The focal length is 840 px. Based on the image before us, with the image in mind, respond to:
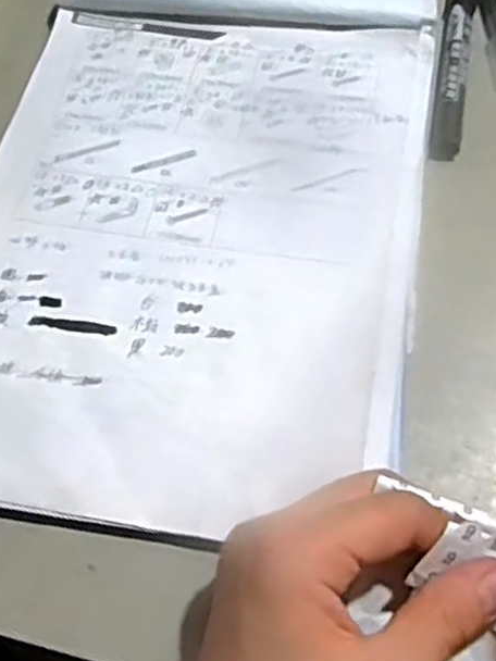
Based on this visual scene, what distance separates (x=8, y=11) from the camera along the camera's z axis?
19.24 inches

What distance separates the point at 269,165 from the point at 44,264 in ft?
0.402

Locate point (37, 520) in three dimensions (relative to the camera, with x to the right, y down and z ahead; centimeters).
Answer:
(-8.6, 7.7, 36.1)

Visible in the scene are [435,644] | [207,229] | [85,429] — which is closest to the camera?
[435,644]

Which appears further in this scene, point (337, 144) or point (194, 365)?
point (337, 144)

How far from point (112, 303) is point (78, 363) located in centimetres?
3.2

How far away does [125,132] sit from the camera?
0.441 meters

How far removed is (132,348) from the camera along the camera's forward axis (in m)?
0.388

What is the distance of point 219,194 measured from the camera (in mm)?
421

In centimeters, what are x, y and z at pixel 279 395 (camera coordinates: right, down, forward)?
(1.4, 2.7, 37.2)

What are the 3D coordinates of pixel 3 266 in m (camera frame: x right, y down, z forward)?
(-0.118, -0.032, 0.409)

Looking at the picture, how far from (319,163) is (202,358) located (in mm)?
119

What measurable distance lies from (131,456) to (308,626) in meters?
0.120

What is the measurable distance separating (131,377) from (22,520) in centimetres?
7.3

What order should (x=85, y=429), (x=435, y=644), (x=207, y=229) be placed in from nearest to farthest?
(x=435, y=644) → (x=85, y=429) → (x=207, y=229)

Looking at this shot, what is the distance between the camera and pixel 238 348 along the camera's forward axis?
38.4 cm

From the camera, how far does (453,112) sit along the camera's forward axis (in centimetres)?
42.7

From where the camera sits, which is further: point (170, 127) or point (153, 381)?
point (170, 127)

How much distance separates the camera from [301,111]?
43.5 cm

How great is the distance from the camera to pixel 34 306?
0.400 metres

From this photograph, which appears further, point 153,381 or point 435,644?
point 153,381

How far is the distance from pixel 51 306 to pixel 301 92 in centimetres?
17.3

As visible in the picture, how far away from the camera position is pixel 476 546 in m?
0.293
